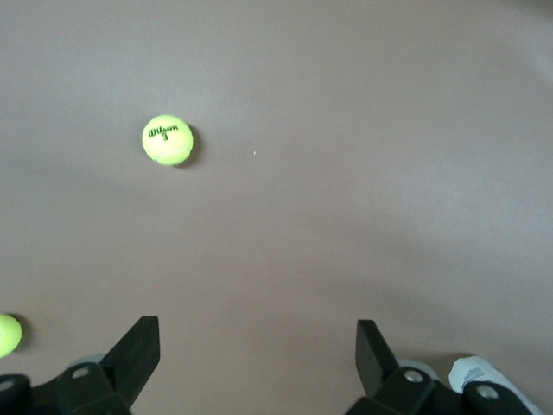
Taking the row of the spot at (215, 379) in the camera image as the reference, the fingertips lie above it.
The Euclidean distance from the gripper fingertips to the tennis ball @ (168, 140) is 35.2 cm.
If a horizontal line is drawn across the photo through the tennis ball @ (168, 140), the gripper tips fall below it.
